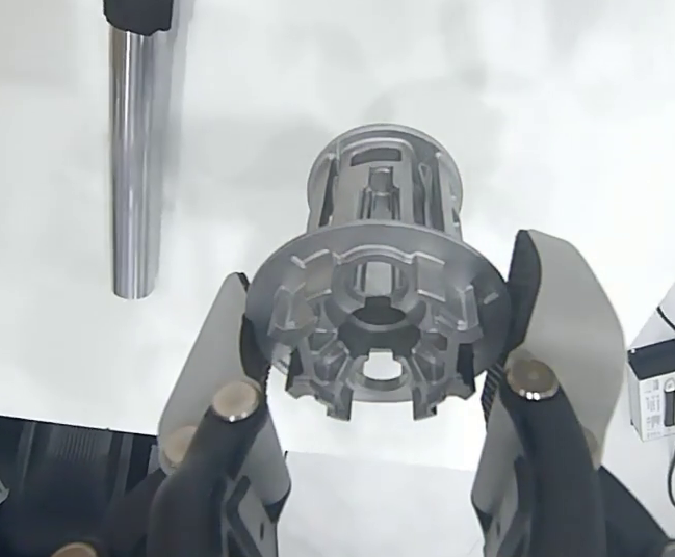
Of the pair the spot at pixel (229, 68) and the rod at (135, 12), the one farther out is the spot at pixel (229, 68).
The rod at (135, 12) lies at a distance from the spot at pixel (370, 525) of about 1399 millimetres.
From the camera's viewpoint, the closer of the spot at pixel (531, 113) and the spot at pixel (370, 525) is the spot at pixel (531, 113).
